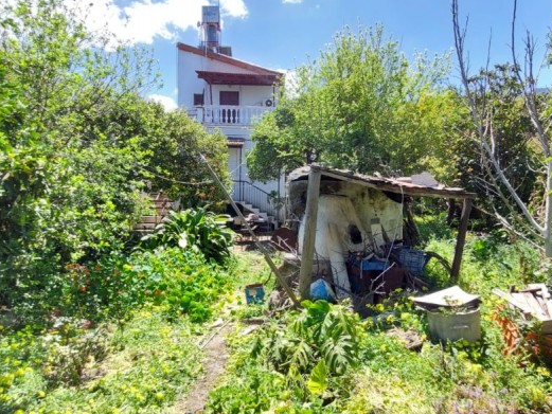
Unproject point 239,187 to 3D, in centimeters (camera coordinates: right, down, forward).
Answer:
(-180, -95, 1783)

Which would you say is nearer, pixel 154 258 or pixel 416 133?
pixel 154 258

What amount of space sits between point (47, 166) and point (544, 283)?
20.6 feet

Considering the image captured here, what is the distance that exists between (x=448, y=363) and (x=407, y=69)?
10.5 metres

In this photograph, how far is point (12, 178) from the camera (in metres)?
3.39

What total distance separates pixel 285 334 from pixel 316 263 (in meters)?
2.68

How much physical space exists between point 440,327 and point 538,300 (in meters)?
1.24

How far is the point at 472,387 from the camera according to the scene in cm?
335

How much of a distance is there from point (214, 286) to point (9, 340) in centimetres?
366

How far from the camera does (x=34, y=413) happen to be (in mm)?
2952

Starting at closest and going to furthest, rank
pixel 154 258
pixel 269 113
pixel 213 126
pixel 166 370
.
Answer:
pixel 166 370 < pixel 154 258 < pixel 269 113 < pixel 213 126

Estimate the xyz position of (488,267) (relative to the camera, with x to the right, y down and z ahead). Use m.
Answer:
(4.86, 1.38, 7.81)

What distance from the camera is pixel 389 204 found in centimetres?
817

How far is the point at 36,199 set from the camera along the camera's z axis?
145 inches

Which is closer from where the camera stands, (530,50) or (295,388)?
(295,388)

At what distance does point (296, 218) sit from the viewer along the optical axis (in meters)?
7.89

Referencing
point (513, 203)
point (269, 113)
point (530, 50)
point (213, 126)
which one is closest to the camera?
point (530, 50)

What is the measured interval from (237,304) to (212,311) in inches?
23.7

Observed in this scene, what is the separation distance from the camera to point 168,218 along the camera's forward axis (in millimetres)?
9120

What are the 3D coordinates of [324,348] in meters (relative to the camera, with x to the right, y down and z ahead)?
(0.52, 1.50, 3.66)

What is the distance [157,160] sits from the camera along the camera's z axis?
457 inches

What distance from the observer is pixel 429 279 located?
711 centimetres

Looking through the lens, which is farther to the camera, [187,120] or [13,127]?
[187,120]
